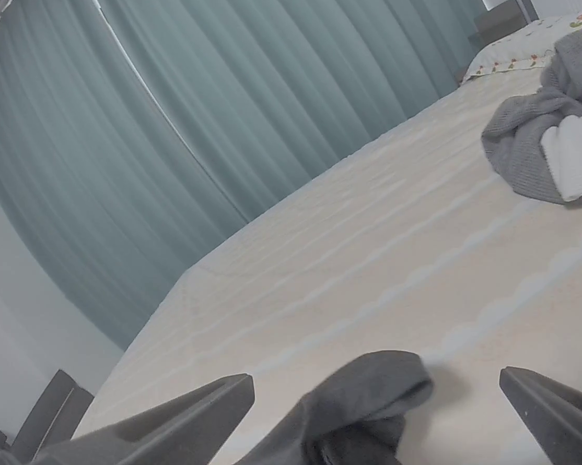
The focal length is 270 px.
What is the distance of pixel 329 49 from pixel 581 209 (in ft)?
4.27

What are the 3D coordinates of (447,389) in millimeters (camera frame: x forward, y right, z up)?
(116, 80, -86)

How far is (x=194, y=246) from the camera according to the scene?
5.273ft

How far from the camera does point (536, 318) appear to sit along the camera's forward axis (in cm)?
10.4

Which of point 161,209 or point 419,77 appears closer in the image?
point 419,77

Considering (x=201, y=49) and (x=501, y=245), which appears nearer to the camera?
(x=501, y=245)

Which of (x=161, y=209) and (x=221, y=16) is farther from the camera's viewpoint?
(x=161, y=209)

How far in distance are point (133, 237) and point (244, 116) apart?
3.327 ft

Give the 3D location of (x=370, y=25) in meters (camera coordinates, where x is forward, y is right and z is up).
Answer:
(1.061, 0.311, 0.987)

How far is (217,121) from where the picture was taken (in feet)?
4.32

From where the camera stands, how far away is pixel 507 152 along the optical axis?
205mm

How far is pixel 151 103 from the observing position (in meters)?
1.32

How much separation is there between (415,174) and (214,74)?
3.971ft

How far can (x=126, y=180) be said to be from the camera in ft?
4.96

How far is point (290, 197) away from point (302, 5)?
2.999 feet

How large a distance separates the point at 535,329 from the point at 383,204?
29.6 centimetres

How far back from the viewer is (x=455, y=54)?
3.531 feet

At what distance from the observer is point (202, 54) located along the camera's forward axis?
119.7cm

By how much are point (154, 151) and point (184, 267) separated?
69.2 cm

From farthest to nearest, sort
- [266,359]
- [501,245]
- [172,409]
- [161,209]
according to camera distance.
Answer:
[161,209]
[266,359]
[501,245]
[172,409]

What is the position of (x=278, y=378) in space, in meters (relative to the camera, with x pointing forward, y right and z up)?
(0.226, -0.016, -0.128)

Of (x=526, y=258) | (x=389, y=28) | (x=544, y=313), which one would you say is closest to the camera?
(x=544, y=313)

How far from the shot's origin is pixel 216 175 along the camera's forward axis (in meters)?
1.42
